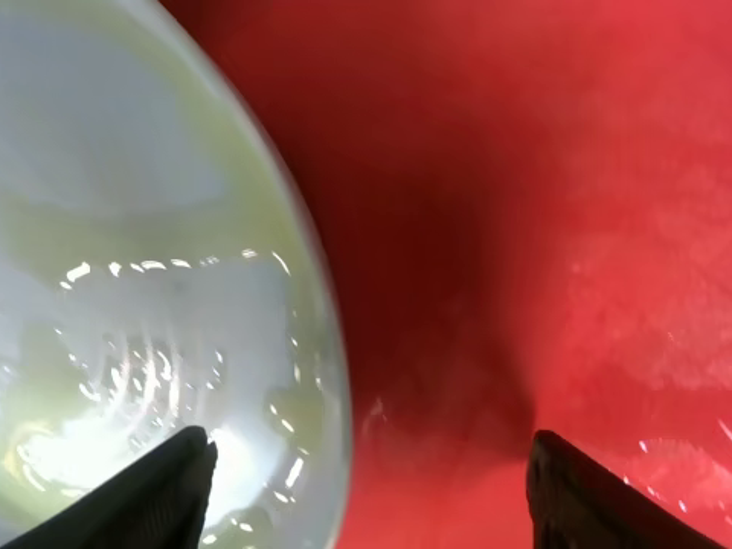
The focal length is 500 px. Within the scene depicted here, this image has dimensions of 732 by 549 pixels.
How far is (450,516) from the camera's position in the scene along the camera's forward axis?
11.3 centimetres

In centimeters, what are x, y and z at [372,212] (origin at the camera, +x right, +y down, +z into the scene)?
(0.1, -1.2, 9.5)

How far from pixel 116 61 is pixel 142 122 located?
1.1 cm

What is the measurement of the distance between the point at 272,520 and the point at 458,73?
0.105m

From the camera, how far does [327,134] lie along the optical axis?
0.305ft

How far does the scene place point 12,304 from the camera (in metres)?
0.116

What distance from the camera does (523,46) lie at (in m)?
0.079

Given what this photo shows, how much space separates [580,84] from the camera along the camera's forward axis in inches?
3.09

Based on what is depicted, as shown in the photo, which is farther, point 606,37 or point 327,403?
point 327,403

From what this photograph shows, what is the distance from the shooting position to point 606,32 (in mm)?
75

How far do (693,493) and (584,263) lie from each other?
0.169ft

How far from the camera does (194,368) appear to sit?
0.353 feet

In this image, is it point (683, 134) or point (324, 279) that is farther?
point (324, 279)

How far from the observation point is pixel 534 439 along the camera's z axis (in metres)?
0.093

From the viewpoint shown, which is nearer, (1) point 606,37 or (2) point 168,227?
(1) point 606,37

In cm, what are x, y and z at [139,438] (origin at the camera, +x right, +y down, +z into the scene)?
(-5.4, 3.9, 11.8)

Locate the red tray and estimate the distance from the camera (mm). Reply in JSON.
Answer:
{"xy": [615, 199], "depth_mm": 82}

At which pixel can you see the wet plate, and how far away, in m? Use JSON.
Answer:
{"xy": [64, 229], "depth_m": 0.105}

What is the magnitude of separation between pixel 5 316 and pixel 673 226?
143 mm
